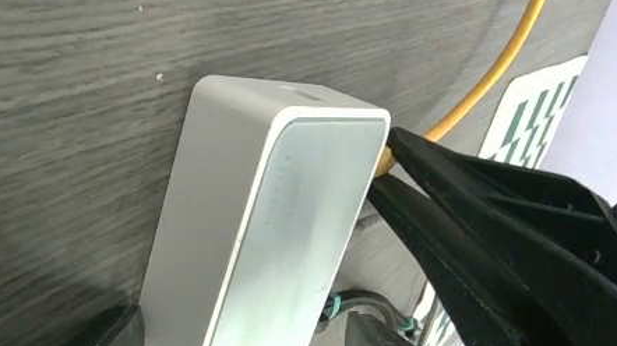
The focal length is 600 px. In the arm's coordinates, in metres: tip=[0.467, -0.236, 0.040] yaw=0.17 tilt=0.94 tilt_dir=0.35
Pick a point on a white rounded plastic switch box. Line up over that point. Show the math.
White rounded plastic switch box: pixel (279, 141)
Spot straight below the gripper: (238, 315)
Offset right in the image: about 0.014 m
Offset up in the image: about 0.044 m
Image right, in the arm's axes = (cos(yaw), sin(yaw)) = (cos(0.17), sin(0.17)) = (0.986, 0.169)
Image up, in the arm's axes = (-sin(yaw), cos(yaw)) = (-0.169, 0.986)
Move = offset right * image right + offset up * image up = 0.014 * (0.986, 0.169) + 0.044 * (-0.169, 0.986) = (0.006, 0.046) m
Goal = tip + move = (0.467, -0.236) + (0.006, 0.046) = (0.473, -0.190) m
Distance to move = sqrt(0.006^2 + 0.046^2) = 0.046 m
Lined up before moving (within 0.02 m)? 0.046 >= 0.02, so no
